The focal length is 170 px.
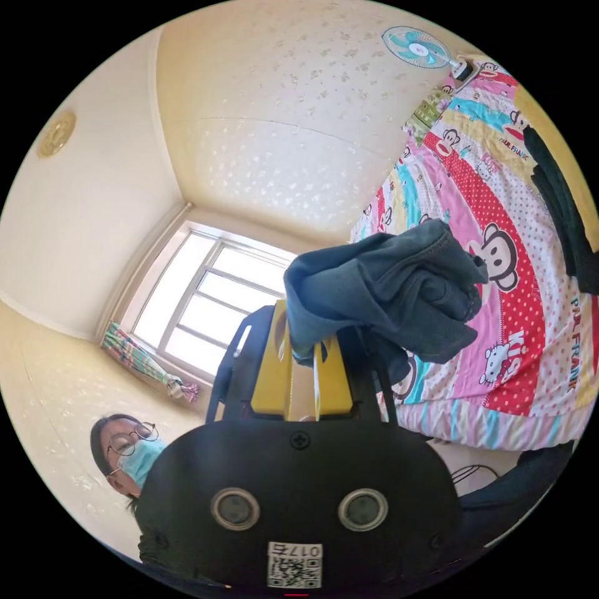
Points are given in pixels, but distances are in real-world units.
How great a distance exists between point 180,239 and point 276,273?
5.426 ft

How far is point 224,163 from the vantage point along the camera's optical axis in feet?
4.963

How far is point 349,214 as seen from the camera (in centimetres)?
176.8

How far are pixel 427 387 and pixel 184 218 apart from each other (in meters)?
3.212

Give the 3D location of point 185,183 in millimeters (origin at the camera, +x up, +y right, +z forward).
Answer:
(1785, -1656, 1830)

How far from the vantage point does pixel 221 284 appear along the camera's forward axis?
2.240 m

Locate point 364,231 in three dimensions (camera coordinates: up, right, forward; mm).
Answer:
(712, 618, 1501)

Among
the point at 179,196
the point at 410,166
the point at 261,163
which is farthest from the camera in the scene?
the point at 179,196

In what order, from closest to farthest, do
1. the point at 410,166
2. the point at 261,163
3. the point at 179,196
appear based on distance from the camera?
the point at 410,166
the point at 261,163
the point at 179,196

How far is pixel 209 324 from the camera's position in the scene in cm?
204.7

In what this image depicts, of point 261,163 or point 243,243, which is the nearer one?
point 261,163

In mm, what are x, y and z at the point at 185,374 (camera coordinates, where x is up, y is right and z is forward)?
(-752, -1280, 1628)

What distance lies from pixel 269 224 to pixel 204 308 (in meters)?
1.453

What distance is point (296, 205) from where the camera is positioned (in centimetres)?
188.3

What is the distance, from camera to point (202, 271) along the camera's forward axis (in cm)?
221.9

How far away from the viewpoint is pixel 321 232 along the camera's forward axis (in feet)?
7.085

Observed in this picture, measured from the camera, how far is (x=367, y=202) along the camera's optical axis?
5.098ft

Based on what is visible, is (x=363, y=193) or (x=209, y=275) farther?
(x=209, y=275)

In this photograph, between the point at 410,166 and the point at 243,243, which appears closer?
the point at 410,166

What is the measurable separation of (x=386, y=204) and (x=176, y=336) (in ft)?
8.837

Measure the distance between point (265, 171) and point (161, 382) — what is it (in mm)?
2554

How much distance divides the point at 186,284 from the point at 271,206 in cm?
156.7

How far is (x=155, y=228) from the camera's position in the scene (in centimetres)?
188.4
